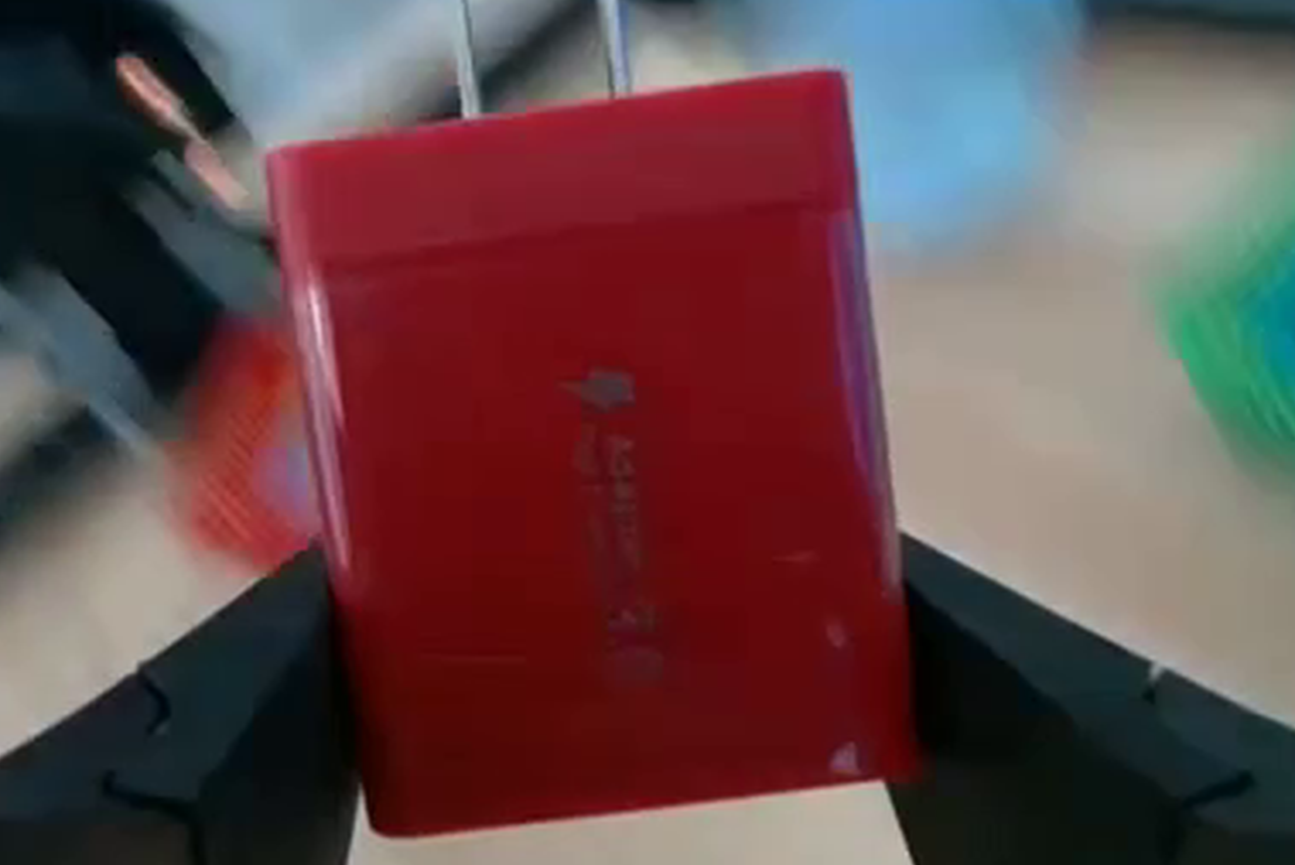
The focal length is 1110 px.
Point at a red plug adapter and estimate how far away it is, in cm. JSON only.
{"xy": [575, 275], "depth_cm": 8.4}
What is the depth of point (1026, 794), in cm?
7.4
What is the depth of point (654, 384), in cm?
8.5
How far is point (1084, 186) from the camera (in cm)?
41.4
